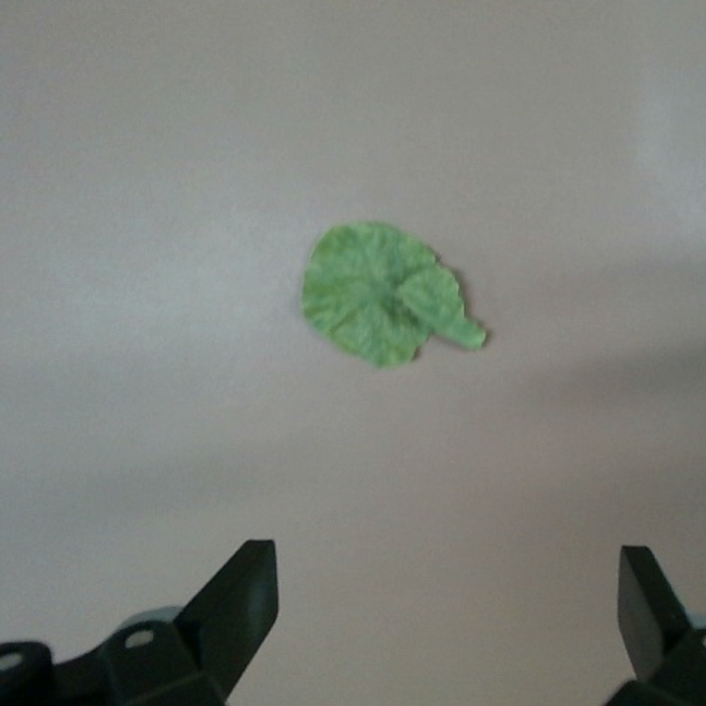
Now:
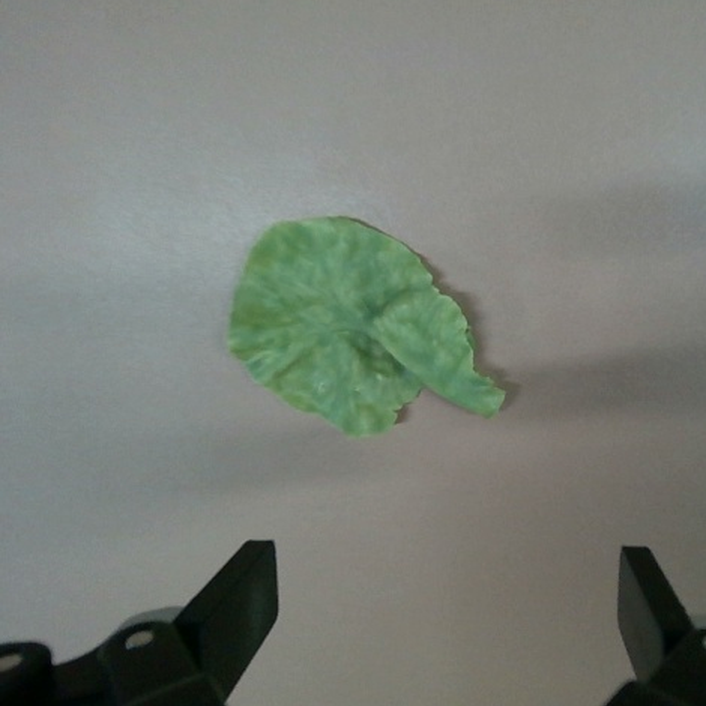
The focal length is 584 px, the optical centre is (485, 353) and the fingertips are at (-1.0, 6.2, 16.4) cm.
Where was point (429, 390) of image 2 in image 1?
[434, 335]
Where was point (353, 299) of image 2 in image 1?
[383, 275]
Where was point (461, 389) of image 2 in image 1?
[457, 331]
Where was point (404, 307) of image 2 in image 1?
[418, 278]
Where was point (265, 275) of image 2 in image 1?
[324, 262]
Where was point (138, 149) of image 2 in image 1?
[240, 183]
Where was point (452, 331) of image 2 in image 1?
[449, 292]
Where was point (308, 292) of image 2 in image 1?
[352, 272]
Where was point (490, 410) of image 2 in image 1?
[476, 345]
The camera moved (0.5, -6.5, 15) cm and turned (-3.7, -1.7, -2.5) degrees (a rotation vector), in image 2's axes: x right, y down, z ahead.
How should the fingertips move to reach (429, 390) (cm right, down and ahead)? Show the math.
Match in image 1: (434, 335)
Lens distortion: small
With the camera's turn undone = (434, 335) rotated by (3.7, 1.7, 2.5) degrees = (453, 295)
Disparity in y = 295 - 390 = -95 px
Pixels from centre = 295 - 353 = -58 px
Depth = (focal length * move down - pixels from centre * move ahead) / disparity = (584 * (-6.5) - (-58) * 15) / (-95) = (-3796 - (-870)) / (-95) = -2926 / (-95) = 30.8 cm
Right of the camera = (x - centre x) * depth / focal length = (429 - 485) * 30.8 / 584 = -3.0 cm
Down from the camera = (y - centre y) * depth / focal length = (390 - 353) * 30.8 / 584 = 2.0 cm
Offset = (right, down, depth) - fingertips = (-3.0, 2.0, 30.8) - (-1.0, 6.2, 16.4) = (-2.0, -4.2, 14.4) cm
Would closing now pinch that exact spot? no
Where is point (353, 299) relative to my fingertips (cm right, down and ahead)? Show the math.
Match in image 1: (383, 275)
Lens distortion: small
With the camera's turn undone = (383, 275) rotated by (3.7, 1.7, 2.5) degrees = (404, 233)
Disparity in y = 233 - 299 = -66 px
Pixels from centre = 233 - 353 = -120 px
Depth = (focal length * move down - pixels from centre * move ahead) / disparity = (584 * (-6.5) - (-120) * 15) / (-66) = (-3796 - (-1800)) / (-66) = -1996 / (-66) = 30.2 cm
Right of the camera = (x - centre x) * depth / focal length = (353 - 485) * 30.2 / 584 = -6.8 cm
Down from the camera = (y - centre y) * depth / focal length = (299 - 353) * 30.2 / 584 = -2.8 cm
Offset = (right, down, depth) - fingertips = (-6.8, -2.8, 30.2) - (-1.0, 6.2, 16.4) = (-5.8, -9.0, 13.8) cm
Would closing now pinch that exact spot? no
